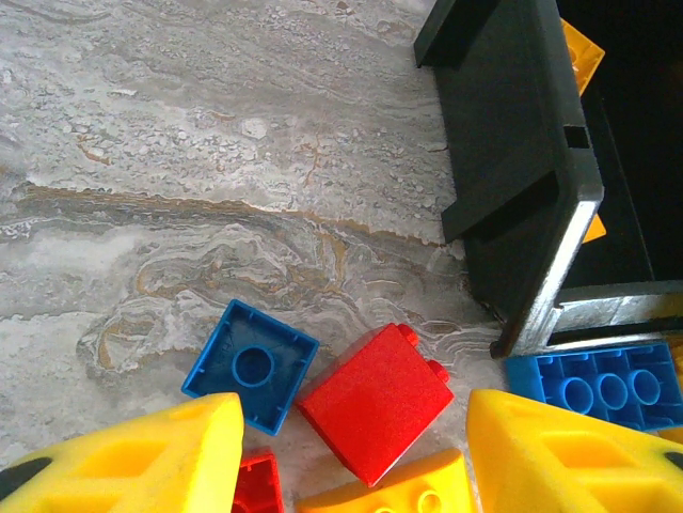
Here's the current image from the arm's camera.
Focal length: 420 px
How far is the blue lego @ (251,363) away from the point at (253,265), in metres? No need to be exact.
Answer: About 0.04 m apart.
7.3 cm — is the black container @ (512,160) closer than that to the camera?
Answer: No
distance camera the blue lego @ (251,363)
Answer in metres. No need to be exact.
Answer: 0.14 m from the camera.
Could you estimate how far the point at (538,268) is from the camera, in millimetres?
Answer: Its depth is about 125 mm.
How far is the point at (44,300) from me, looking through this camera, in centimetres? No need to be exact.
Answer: About 14 cm from the camera.
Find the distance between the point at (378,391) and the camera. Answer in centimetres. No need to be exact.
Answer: I'd estimate 13 cm.
